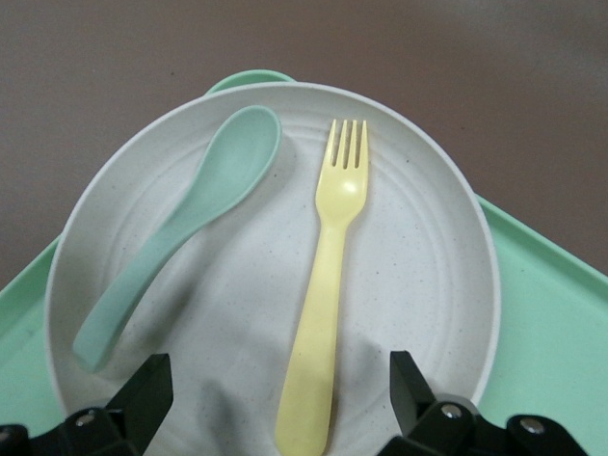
What depth would a depth sensor at the camera report for the point at column 18, row 394? 17.8 cm
what depth is the point at column 247, row 42 at 23.2 cm
What's the as-the-crow-flies distance from the point at column 380, row 179 to the point at column 18, row 394? 20.4 cm
